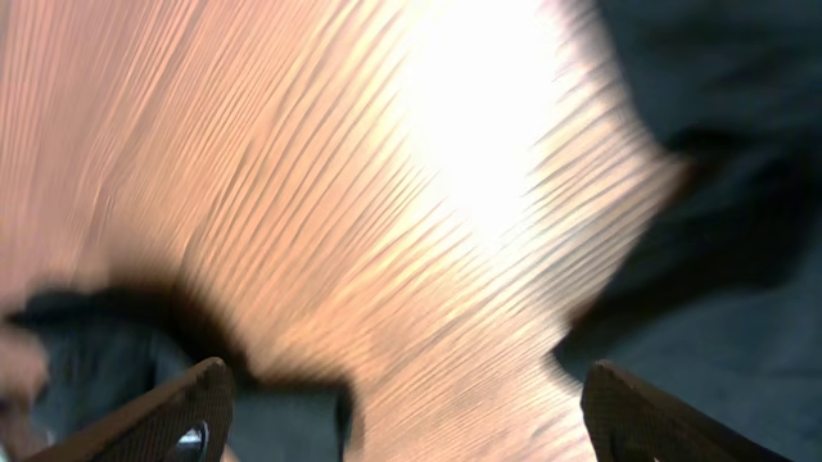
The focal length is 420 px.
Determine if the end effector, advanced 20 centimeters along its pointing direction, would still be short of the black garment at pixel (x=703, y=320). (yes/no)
no

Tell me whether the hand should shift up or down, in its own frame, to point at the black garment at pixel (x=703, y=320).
down

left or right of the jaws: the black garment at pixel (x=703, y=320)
right

